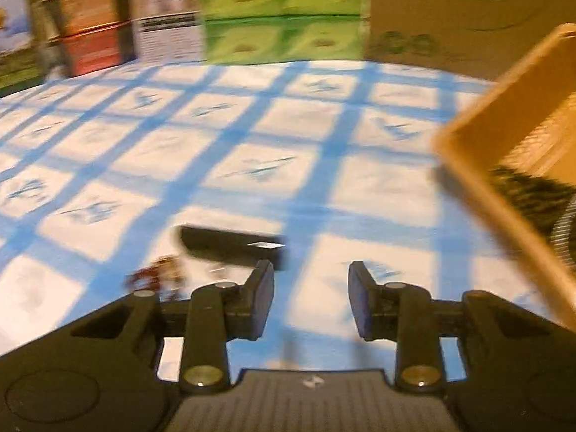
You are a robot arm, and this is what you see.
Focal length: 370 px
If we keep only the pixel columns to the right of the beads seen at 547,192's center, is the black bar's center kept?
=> no
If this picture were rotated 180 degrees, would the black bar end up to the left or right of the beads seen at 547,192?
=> right
